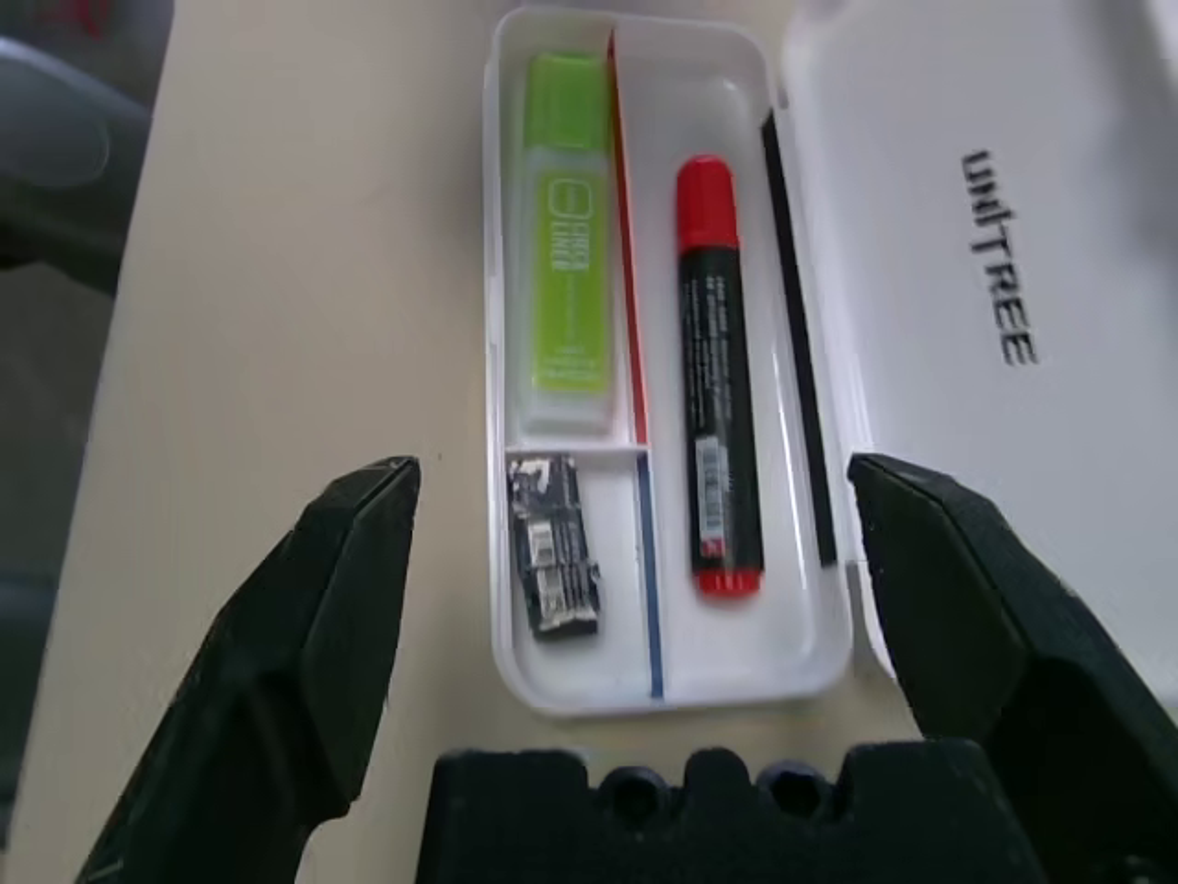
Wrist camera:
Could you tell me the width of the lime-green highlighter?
2.4 centimetres

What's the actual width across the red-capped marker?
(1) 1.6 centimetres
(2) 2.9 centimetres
(1) 1.6 centimetres

